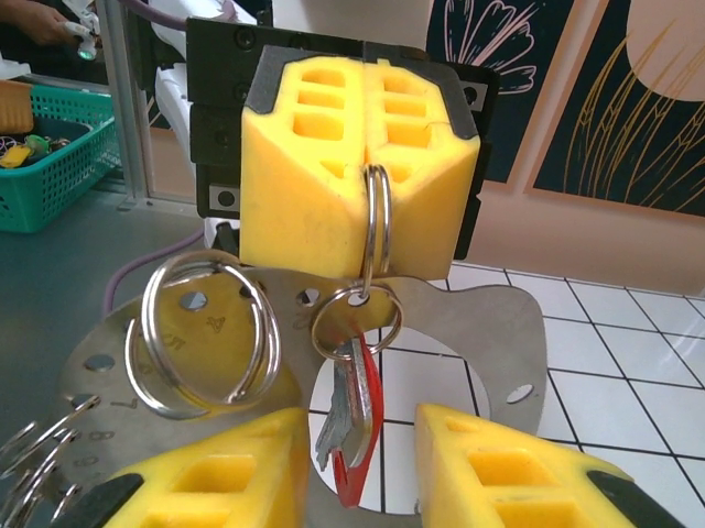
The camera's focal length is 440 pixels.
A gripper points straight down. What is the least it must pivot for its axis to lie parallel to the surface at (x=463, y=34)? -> 0 degrees
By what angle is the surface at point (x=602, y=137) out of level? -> 88 degrees
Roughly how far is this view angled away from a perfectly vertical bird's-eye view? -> 56 degrees
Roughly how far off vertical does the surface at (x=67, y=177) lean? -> 15 degrees
